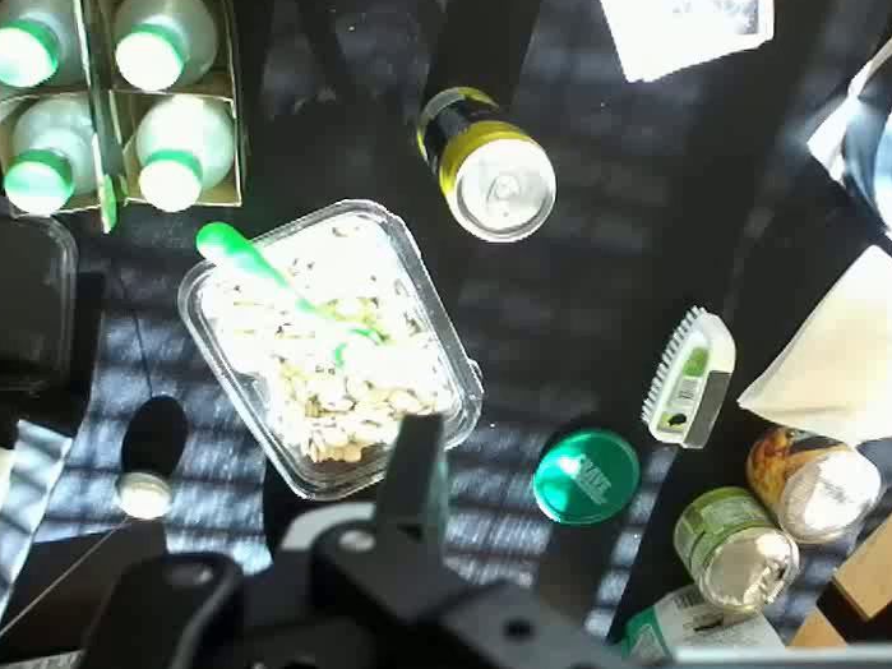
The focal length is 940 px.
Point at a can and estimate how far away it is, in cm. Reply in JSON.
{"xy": [488, 161], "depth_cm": 48.1}
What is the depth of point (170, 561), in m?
0.108
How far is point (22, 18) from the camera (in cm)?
42.7
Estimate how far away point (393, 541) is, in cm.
11.6
